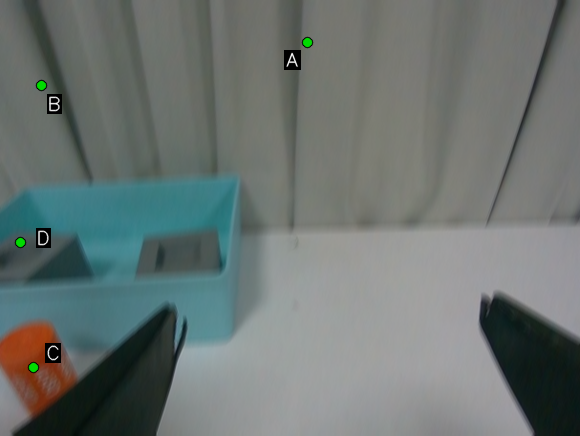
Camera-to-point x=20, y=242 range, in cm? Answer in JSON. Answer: {"result_cm": 45.6}
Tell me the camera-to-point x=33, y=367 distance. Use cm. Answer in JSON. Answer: {"result_cm": 31.4}
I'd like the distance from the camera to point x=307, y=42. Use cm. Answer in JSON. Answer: {"result_cm": 45.8}
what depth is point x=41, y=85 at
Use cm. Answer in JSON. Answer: {"result_cm": 48.7}
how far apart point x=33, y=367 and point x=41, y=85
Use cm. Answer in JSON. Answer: {"result_cm": 36.1}
